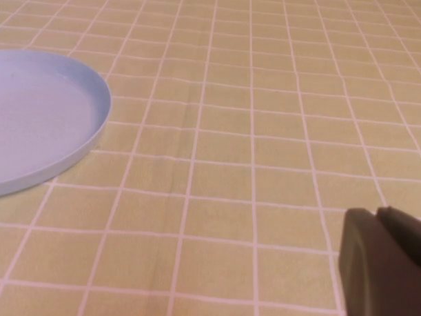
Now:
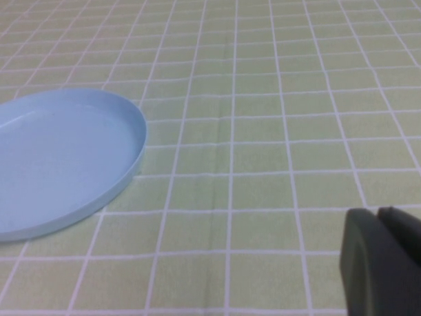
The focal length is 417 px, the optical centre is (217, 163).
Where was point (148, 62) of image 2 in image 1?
[120, 37]
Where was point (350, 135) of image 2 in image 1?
[313, 137]
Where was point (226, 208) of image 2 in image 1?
[184, 193]
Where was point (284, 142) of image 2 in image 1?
[249, 136]
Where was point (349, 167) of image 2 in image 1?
[309, 168]
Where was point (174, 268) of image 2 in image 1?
[123, 248]
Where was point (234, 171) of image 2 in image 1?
[196, 158]
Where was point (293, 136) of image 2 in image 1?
[259, 131]
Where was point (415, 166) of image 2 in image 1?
[371, 174]
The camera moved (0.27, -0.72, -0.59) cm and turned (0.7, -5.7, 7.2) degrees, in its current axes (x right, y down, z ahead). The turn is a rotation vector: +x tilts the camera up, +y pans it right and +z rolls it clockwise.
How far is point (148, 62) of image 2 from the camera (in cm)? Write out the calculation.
In image 1: (120, 37)
Lens distortion: small
Corrected for the turn = (120, 37) rotated by (-0.7, 5.7, -7.2) degrees = (149, 55)
Disparity in y = 55 - 62 = -7 px, too small to triangulate
Depth ~ 55.2 cm
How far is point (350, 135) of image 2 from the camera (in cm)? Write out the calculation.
In image 1: (313, 137)
Lens distortion: small
Corrected for the turn = (313, 137) rotated by (-0.7, 5.7, -7.2) degrees = (354, 127)
Disparity in y = 127 - 135 = -8 px, too small to triangulate
Depth ~ 39.6 cm
